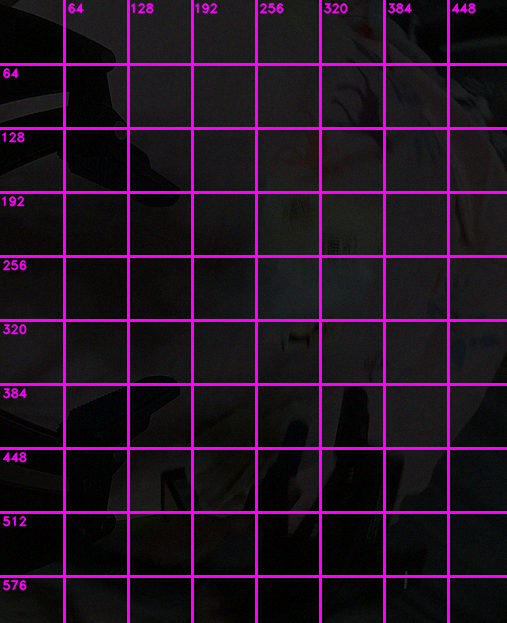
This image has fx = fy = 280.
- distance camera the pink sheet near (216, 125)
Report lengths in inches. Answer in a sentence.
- The camera is 5.8 in from the pink sheet near (216, 125).
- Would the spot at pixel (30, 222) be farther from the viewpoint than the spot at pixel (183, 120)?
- no
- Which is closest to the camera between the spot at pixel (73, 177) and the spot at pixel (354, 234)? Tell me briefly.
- the spot at pixel (73, 177)
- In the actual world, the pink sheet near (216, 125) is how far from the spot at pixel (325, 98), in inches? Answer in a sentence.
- It's about 4.0 in.
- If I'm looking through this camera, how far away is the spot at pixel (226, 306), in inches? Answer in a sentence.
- The camera is 6.3 in from the spot at pixel (226, 306).
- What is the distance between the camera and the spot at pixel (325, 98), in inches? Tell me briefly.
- 6.7 in from the camera.
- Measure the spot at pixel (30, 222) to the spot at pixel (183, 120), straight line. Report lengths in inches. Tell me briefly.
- Estimated: 4.4 in.
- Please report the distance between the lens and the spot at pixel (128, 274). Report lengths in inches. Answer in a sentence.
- The camera is 6.5 in from the spot at pixel (128, 274).
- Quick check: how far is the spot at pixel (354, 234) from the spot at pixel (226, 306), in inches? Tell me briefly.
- Roughly 4.1 in.
